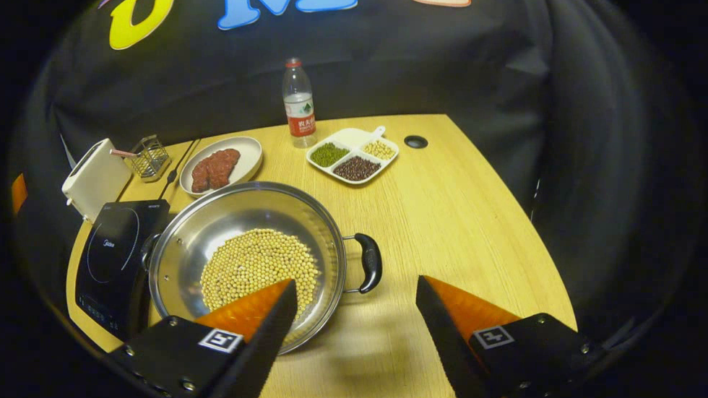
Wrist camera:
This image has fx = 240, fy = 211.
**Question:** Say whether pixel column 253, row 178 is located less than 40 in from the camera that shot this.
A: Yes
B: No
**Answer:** A

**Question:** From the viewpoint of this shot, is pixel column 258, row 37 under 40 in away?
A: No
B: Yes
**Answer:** B

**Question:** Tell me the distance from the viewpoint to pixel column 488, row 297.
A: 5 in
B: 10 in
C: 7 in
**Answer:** B

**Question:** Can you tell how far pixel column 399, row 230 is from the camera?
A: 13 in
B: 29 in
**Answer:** A

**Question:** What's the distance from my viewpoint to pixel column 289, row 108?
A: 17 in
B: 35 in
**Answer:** A

